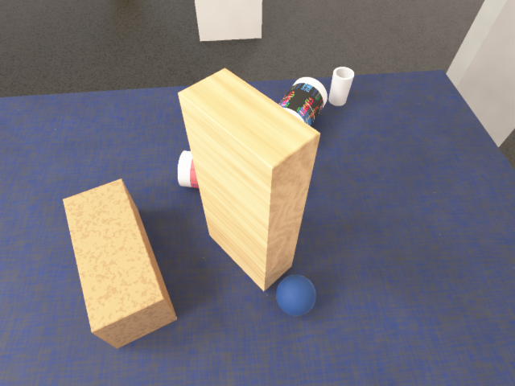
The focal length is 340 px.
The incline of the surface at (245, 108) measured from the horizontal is 0°.
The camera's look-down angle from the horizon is 54°.
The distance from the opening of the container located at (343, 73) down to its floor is 0.05m.
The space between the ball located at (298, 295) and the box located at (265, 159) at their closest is 0.01m.
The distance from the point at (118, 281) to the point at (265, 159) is 0.19m.
